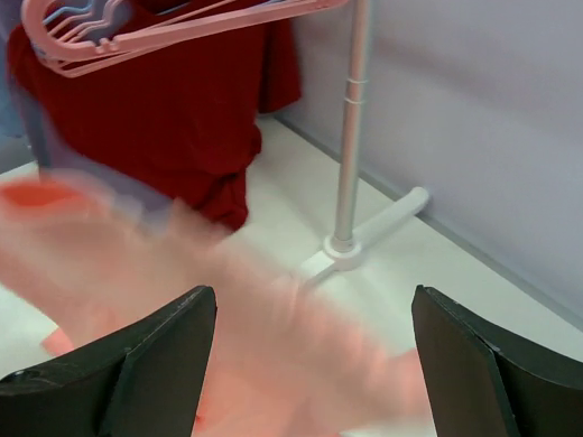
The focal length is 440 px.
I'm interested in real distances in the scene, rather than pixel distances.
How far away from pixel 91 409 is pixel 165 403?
0.116 feet

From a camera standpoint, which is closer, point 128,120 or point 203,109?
point 128,120

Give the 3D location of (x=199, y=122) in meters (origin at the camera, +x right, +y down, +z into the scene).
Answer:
(-0.140, -0.146, 0.686)

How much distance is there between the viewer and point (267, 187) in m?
0.748

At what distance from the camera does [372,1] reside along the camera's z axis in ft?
1.296

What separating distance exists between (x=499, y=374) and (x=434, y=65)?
0.593 metres

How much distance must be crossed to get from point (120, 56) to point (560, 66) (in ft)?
1.604

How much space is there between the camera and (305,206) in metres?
0.720

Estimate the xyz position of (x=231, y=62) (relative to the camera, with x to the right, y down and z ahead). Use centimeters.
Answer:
(-9.2, -24.1, 69.3)

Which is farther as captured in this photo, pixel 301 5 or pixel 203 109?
pixel 203 109

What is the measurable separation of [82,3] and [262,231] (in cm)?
36.4

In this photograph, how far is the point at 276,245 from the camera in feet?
2.166

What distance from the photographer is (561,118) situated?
1.637 ft

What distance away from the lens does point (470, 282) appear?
24.33 inches

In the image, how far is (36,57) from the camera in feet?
1.572

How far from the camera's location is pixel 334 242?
620 mm

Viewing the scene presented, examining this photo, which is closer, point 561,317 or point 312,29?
point 561,317
